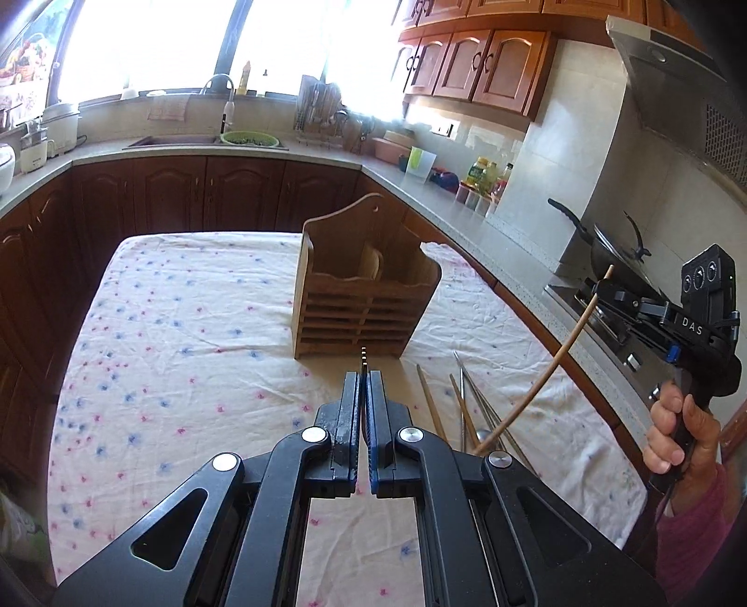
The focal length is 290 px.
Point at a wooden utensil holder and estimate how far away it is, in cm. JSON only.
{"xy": [364, 299], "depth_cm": 30.3}
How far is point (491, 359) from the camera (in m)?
0.430
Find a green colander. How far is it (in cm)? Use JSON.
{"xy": [250, 138], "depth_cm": 120.0}
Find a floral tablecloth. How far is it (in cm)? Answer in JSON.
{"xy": [187, 355], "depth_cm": 28.3}
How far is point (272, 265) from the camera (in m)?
0.470
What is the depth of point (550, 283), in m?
0.679
